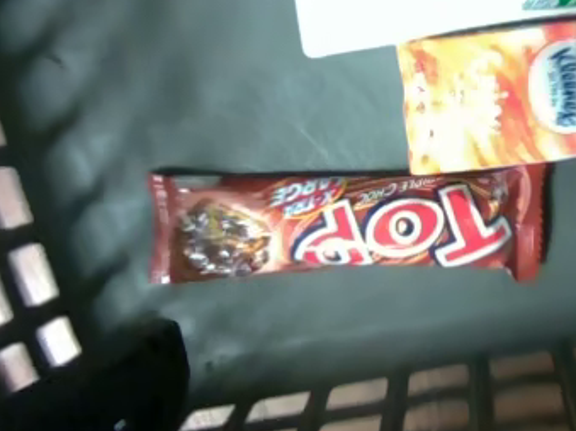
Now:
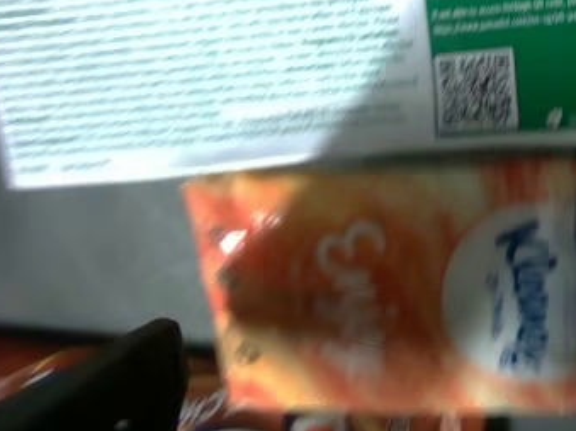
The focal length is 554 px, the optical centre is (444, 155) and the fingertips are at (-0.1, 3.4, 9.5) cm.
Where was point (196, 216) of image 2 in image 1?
[405, 58]
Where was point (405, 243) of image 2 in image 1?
[510, 61]
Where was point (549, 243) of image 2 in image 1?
out of view
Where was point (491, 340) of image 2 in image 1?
[551, 110]
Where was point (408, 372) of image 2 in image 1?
[510, 132]
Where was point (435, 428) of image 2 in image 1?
[518, 184]
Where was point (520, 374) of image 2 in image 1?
[566, 128]
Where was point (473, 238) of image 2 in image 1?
[541, 57]
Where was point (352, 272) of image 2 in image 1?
[485, 78]
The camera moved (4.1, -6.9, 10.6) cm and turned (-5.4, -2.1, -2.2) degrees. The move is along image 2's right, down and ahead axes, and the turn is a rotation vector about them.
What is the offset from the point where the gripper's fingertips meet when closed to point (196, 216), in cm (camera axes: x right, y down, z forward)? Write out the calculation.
In image 1: (405, 58)
Lens distortion: small
Without the rotation = (405, 58) rotated by (5.4, 2.1, 2.2) degrees = (430, 2)
Disparity in x = 430 - 196 = 234 px
Pixels from centre = 430 - 444 = -14 px
Depth = (focal length * move right - pixels from centre * move ahead) / disparity = (554 * 4.1 - (-14) * 10.6) / 234 = (2271.4 - (-148.4)) / 234 = 2419.8 / 234 = 10.3 cm
Right of the camera = (x - centre x) * depth / focal length = (196 - 444) * 10.3 / 554 = -4.6 cm
Down from the camera = (y - centre y) * depth / focal length = (216 - 155) * 10.3 / 554 = 1.1 cm
Offset = (right, down, depth) - fingertips = (-4.6, 1.1, 10.3) - (-0.1, 3.4, 9.5) = (-4.5, -2.3, 0.8) cm
Between the fingers? no
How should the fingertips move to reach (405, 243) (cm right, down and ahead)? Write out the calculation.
In image 1: (510, 61)
Lens distortion: small
Without the rotation = (510, 61) rotated by (5.4, 2.1, 2.2) degrees = (537, 9)
Disparity in y = 9 - 243 = -234 px
Pixels from centre = 9 - 155 = -146 px
Depth = (focal length * move down - pixels from centre * move ahead) / disparity = (554 * (-6.9) - (-146) * 10.6) / (-234) = (-3822.6 - (-1547.6)) / (-234) = -2275 / (-234) = 9.7 cm
Right of the camera = (x - centre x) * depth / focal length = (405 - 444) * 9.7 / 554 = -0.7 cm
Down from the camera = (y - centre y) * depth / focal length = (243 - 155) * 9.7 / 554 = 1.5 cm
Offset = (right, down, depth) - fingertips = (-0.7, 1.5, 9.7) - (-0.1, 3.4, 9.5) = (-0.6, -1.9, 0.2) cm
Between the fingers? maybe
